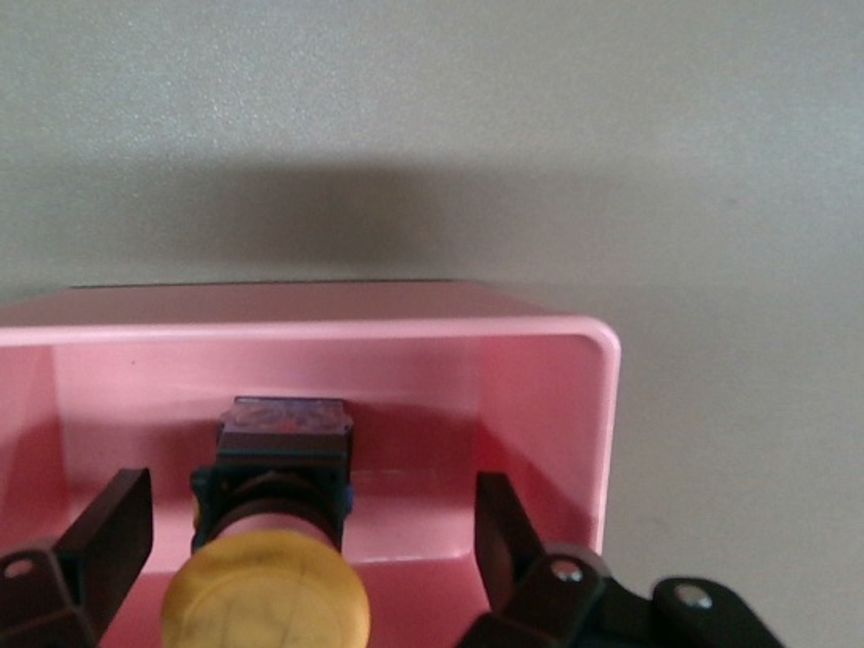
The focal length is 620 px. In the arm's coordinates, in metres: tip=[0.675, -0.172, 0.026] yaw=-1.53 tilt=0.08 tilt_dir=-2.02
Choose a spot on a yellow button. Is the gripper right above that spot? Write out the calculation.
Yellow button: at (264, 602)
Spot straight below the gripper: (318, 447)
Error right in the picture ≈ -0.011 m
Error up in the picture ≈ 0.011 m (measured parallel to the ground, though from here the point appears below the landing spot)
Picture right, in the arm's axes = (cos(yaw), sin(yaw)) = (cos(-1.53), sin(-1.53)) = (0.041, -0.999)
Picture up, in the arm's axes = (-sin(yaw), cos(yaw)) = (0.999, 0.041)
Move = error right * picture right + error up * picture up = -0.011 * (0.041, -0.999) + 0.011 * (0.999, 0.041) = (0.011, 0.011) m
Target = tip + move = (0.675, -0.172) + (0.011, 0.011) = (0.686, -0.161) m
Length of the move = sqrt(0.011^2 + 0.011^2) = 0.016 m
Lined up (within 0.02 m)? 0.016 < 0.02, so yes
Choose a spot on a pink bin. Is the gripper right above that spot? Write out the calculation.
Pink bin: at (231, 332)
Spot straight below the gripper: (318, 447)
Error right in the picture ≈ -0.016 m
Error up in the picture ≈ 0.056 m
Picture right, in the arm's axes = (cos(yaw), sin(yaw)) = (cos(-1.53), sin(-1.53)) = (0.041, -0.999)
Picture up, in the arm's axes = (-sin(yaw), cos(yaw)) = (0.999, 0.041)
Move = error right * picture right + error up * picture up = -0.016 * (0.041, -0.999) + 0.056 * (0.999, 0.041) = (0.055, 0.018) m
Target = tip + move = (0.675, -0.172) + (0.055, 0.018) = (0.730, -0.154) m
Length of the move = sqrt(0.055^2 + 0.018^2) = 0.058 m
Lined up (within 0.02 m)? 0.058 >= 0.02, so no
